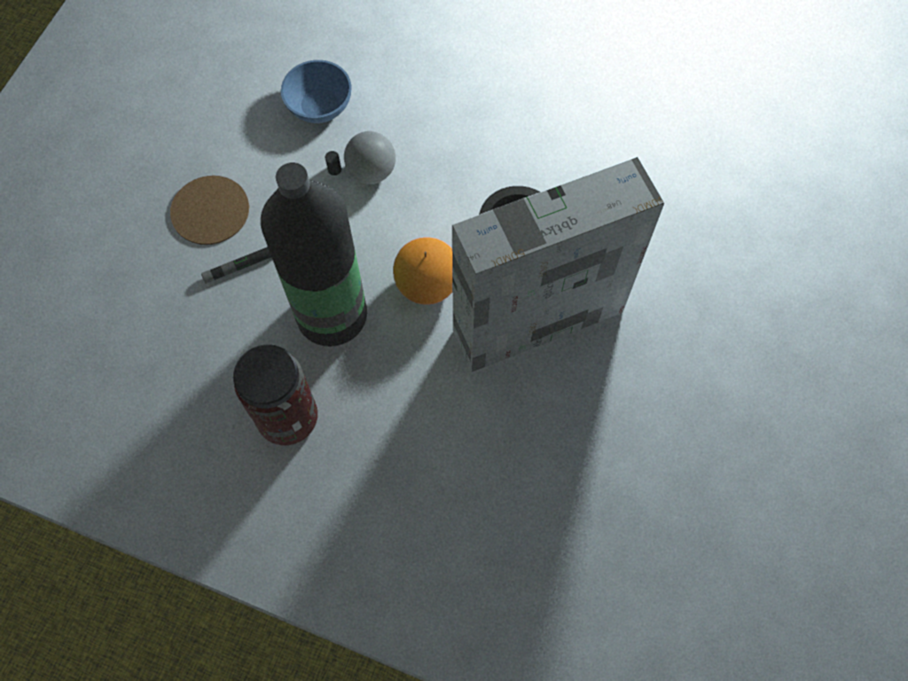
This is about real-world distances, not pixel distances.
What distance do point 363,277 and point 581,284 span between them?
0.975ft

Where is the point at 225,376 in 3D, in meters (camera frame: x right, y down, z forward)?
(-0.273, 0.043, 1.156)

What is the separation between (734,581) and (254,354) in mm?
577

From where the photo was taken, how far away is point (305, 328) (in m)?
1.139

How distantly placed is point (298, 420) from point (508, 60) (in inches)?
23.62

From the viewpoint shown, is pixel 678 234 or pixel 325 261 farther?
pixel 678 234

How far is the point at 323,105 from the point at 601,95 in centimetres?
37.7

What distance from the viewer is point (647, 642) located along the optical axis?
1037 millimetres

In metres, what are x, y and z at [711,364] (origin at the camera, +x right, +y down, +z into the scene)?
(0.309, 0.029, 1.160)

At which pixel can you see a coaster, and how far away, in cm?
[209, 209], 124.0 cm

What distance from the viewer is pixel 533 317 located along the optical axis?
1.078m

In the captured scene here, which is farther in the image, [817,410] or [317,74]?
[317,74]

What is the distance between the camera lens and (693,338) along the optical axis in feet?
3.849

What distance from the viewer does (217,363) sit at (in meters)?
1.162

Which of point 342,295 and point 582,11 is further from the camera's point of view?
point 582,11

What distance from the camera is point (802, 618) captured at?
3.431 feet

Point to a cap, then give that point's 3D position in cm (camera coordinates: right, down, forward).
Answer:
(332, 162), at (-15.5, -22.7, 123.6)

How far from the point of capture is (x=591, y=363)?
1.161 meters

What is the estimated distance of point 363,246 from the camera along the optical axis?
122.4 centimetres
